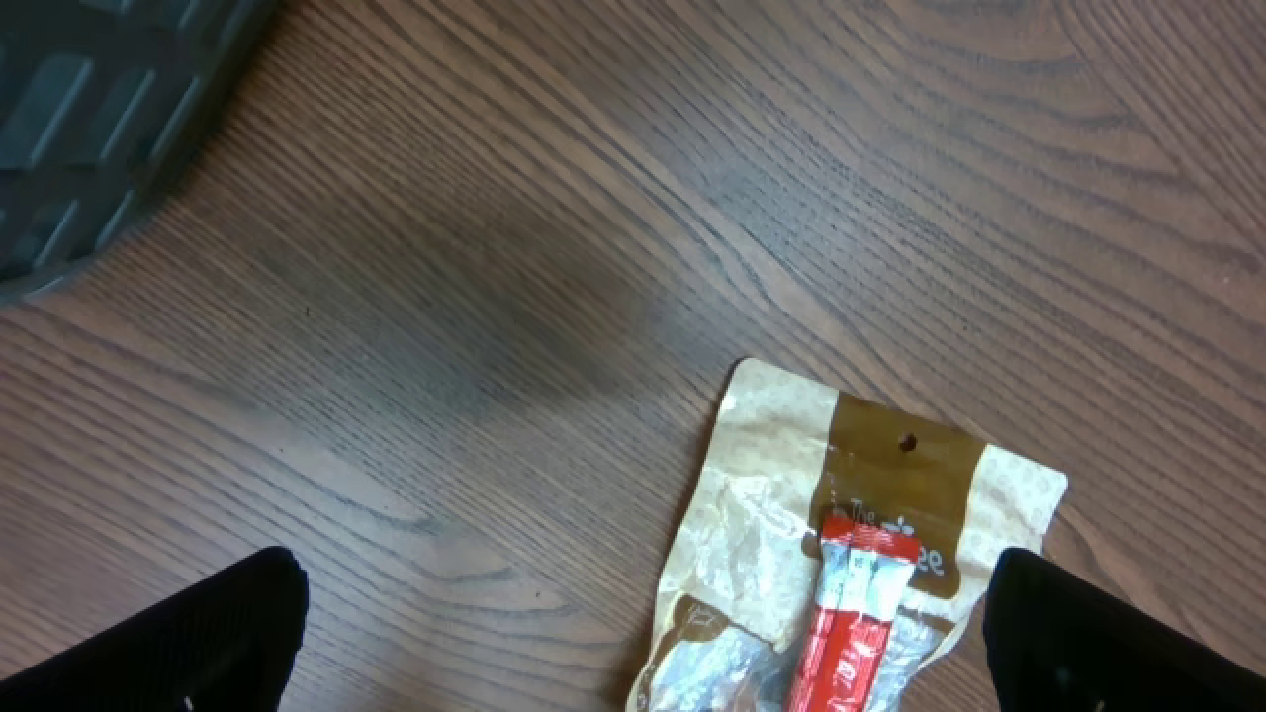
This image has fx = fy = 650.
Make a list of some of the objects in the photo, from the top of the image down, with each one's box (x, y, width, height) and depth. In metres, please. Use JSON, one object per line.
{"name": "dark green plastic basket", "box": [0, 0, 277, 303], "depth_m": 0.152}
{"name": "beige plastic pouch", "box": [627, 360, 439, 352], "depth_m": 0.254}
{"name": "red stick packet", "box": [785, 516, 135, 196], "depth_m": 0.231}

